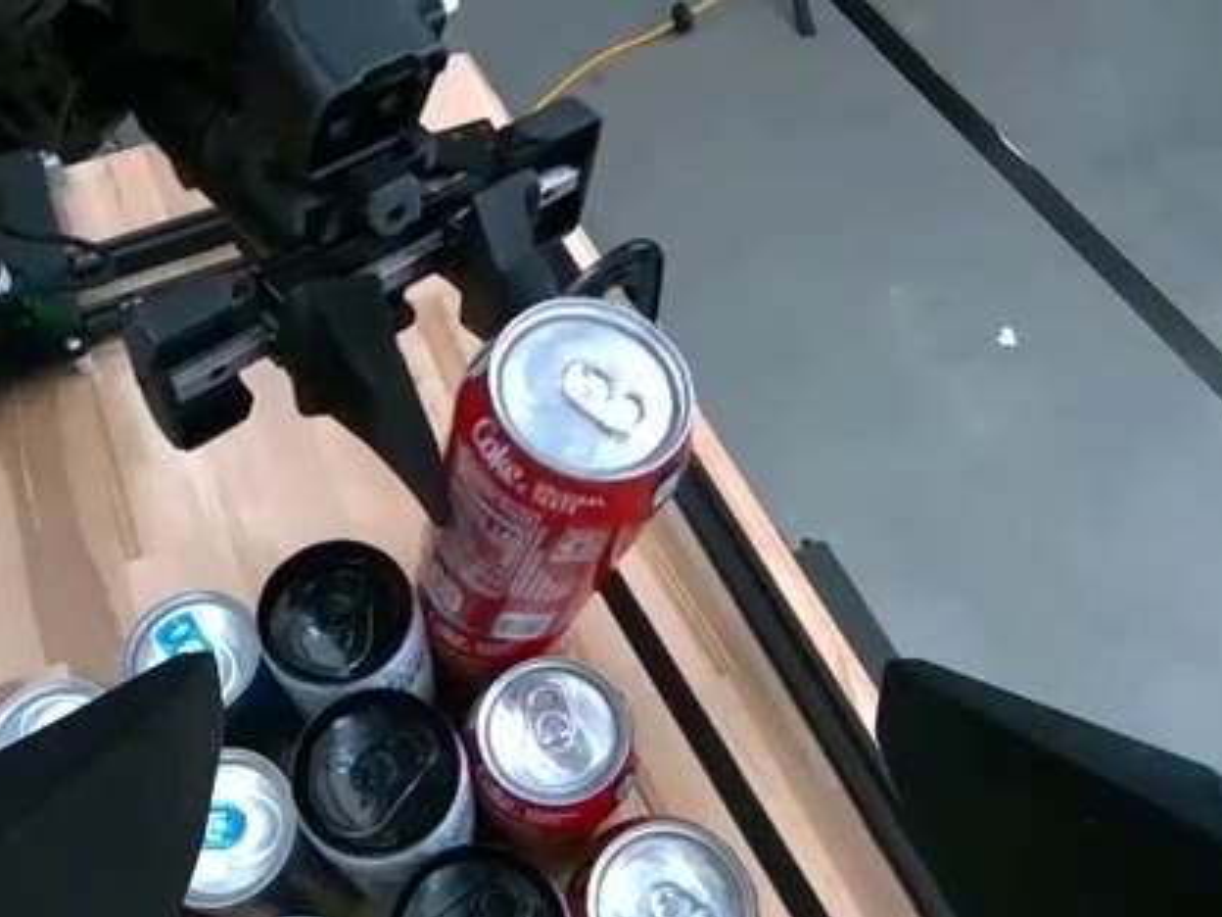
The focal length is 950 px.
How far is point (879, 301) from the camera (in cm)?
175.8
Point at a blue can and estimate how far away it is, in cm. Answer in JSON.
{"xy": [195, 621], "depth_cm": 35.0}
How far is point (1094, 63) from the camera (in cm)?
208.1
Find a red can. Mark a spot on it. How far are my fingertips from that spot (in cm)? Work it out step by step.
Where the fingertips would meet: pixel (577, 691), depth ≈ 10.9 cm
Red can: pixel (547, 724), depth ≈ 33.9 cm
Ahead = object depth − fingertip depth = 33.9 − 10.9 = 23.0 cm
Right of the fingertips ≈ 1.2 cm
Down from the fingertips ≈ 5.1 cm
Straight-line distance = √(ahead² + right² + down²) = √(23.0² + 1.2² + 5.1²) = 23.6 cm
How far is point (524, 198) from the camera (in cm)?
32.3
